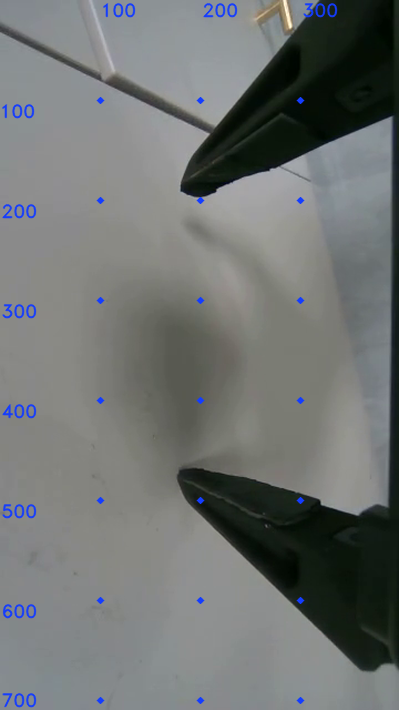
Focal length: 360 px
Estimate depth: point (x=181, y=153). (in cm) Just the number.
18.6
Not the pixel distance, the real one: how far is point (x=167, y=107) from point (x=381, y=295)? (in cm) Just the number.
46.4
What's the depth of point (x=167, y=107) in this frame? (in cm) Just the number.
18.4
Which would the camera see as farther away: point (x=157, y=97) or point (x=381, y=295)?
point (x=381, y=295)
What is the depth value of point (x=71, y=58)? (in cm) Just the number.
13.3
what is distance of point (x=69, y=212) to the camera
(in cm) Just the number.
12.1
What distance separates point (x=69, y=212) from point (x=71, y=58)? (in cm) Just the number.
6.3
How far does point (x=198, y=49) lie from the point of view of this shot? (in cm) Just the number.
22.6
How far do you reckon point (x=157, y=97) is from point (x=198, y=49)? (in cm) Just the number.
8.3
